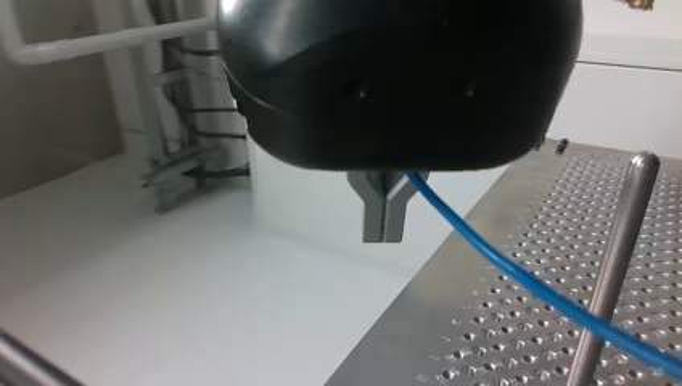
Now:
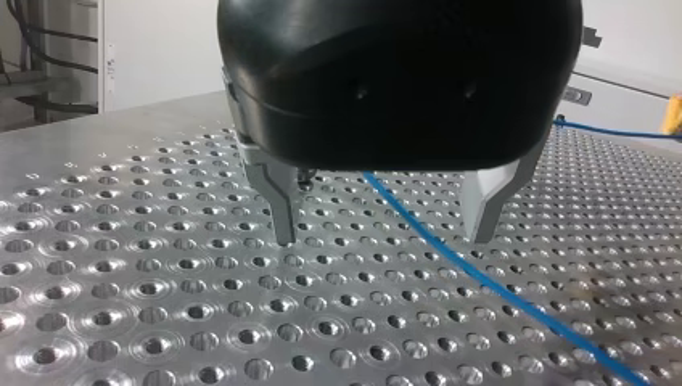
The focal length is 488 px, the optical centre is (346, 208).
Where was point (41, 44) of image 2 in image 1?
[194, 122]
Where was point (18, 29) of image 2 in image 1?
[176, 113]
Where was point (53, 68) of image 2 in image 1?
[206, 141]
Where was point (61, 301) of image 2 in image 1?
out of view
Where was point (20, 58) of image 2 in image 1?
[179, 138]
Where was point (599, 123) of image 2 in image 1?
out of view
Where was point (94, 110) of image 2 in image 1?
[244, 171]
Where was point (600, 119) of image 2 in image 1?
out of view
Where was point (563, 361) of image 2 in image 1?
out of view
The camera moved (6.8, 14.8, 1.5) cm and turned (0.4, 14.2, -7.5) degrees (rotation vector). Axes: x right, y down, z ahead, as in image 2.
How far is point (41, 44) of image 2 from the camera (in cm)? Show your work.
Match in image 1: (194, 122)
Lens distortion: small
Without the rotation = (194, 122) rotated by (-0.4, -14.2, 7.5) degrees = (62, 86)
Disparity in y = 86 - 44 = 42 px
Pixels from centre = 86 - 208 = -122 px
Depth = (focal length · move down - pixels from centre · move ahead) / disparity = (488 · 14.8 - (-122) · 1.5) / 42 = (7222.4 - (-183)) / 42 = 7405.4 / 42 = 176.3 cm
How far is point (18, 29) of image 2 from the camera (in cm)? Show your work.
Match in image 1: (176, 113)
Lens distortion: small
Without the rotation = (176, 113) rotated by (-0.4, -14.2, 7.5) degrees = (41, 72)
Disparity in y = 72 - 29 = 43 px
Pixels from centre = 72 - 208 = -136 px
Depth = (focal length · move down - pixels from centre · move ahead) / disparity = (488 · 14.8 - (-136) · 1.5) / 43 = (7222.4 - (-204)) / 43 = 7426.4 / 43 = 172.7 cm
